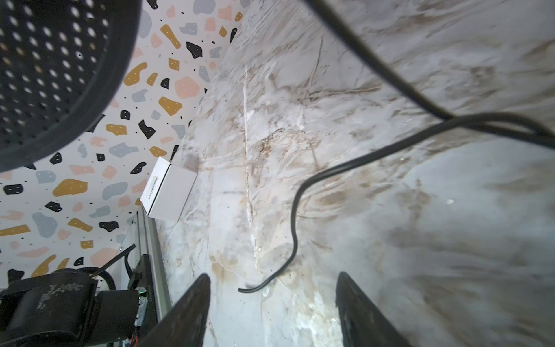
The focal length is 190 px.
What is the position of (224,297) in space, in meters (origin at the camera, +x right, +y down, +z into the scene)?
(-0.051, 0.126, 0.207)

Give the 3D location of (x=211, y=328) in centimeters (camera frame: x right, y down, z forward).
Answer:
(-6.5, 15.5, 20.5)

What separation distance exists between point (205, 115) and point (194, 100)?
151mm

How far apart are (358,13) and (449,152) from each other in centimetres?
17.9

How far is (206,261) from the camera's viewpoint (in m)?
0.251

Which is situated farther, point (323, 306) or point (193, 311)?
point (323, 306)

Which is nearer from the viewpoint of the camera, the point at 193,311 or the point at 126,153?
the point at 193,311

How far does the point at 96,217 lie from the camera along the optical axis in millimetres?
514

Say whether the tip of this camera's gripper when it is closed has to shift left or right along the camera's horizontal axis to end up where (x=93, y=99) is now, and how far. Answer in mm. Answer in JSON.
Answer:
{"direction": "left", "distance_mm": 78}

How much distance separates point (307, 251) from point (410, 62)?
164 mm

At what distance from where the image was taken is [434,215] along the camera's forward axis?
4.50 inches

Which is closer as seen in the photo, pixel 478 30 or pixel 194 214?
pixel 478 30

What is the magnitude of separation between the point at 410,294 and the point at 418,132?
0.096 meters

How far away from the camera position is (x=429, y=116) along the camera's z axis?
0.133 metres

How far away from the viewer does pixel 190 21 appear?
0.490 meters

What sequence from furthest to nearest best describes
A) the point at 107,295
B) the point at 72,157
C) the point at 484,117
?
the point at 72,157 → the point at 107,295 → the point at 484,117

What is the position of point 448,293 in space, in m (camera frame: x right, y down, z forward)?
(0.090, 0.059, 0.100)

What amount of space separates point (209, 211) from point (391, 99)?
9.98 inches

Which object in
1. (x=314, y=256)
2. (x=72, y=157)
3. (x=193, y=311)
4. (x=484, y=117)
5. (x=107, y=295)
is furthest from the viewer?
(x=72, y=157)

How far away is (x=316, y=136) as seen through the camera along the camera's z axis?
0.196 metres

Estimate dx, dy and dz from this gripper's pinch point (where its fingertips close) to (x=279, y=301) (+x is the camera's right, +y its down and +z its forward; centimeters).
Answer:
(0.7, 5.1, 6.8)

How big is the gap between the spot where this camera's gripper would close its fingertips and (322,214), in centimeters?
8.2

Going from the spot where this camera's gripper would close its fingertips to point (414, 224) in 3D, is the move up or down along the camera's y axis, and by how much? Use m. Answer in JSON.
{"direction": "up", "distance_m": 0.020}

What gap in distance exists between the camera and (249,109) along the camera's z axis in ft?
1.017

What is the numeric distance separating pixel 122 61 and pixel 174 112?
0.508 meters

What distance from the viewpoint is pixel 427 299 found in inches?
4.11

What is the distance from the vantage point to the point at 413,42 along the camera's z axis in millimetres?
159
